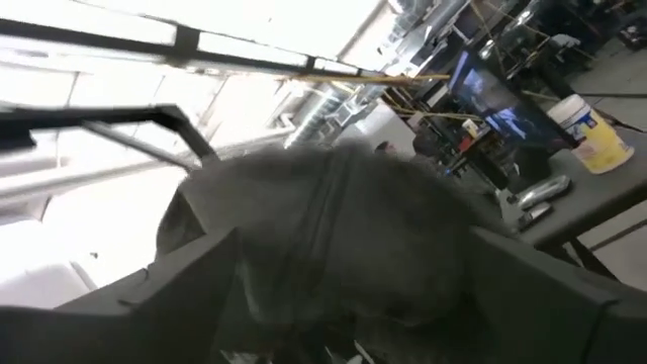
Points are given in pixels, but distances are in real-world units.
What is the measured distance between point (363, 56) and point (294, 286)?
5.121 m

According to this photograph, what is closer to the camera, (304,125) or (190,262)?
(190,262)

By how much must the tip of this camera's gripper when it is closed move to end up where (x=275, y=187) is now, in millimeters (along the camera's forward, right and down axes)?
(6, -26, -17)

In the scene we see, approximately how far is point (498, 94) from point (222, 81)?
279.5 centimetres

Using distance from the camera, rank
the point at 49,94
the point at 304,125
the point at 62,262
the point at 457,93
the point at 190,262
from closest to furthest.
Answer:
1. the point at 190,262
2. the point at 457,93
3. the point at 49,94
4. the point at 62,262
5. the point at 304,125

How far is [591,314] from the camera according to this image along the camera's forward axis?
0.062m

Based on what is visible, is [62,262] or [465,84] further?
[62,262]

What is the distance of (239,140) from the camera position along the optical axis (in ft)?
12.740

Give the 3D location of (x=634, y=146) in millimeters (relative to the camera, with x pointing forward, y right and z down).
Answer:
(889, 859, -105)

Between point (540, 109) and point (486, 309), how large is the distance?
34.32 inches

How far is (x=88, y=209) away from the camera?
2.937 metres

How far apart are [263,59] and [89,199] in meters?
2.189

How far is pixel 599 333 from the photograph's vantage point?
0.061 m

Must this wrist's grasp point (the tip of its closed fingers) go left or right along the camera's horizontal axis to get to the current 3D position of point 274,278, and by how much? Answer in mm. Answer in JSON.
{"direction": "left", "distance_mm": 25}

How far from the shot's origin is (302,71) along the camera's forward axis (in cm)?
231.0

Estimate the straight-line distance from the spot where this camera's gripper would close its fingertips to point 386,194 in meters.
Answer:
0.019

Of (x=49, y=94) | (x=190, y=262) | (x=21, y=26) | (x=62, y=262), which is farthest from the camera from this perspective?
(x=62, y=262)

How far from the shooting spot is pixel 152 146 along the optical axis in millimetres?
714

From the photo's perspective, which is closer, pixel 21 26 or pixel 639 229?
pixel 21 26

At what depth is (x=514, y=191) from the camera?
1.216 meters

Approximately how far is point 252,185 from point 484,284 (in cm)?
8.1

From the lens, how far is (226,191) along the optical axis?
117 millimetres

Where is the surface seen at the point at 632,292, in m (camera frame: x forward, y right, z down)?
(0.064, 0.062, 0.021)

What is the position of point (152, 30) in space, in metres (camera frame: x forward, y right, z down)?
(1.224, -0.633, -0.578)

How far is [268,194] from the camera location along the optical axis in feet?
0.375

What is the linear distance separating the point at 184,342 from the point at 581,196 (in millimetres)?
1105

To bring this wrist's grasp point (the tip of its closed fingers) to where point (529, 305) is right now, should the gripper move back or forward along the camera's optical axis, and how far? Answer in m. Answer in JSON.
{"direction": "back", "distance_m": 0.031}
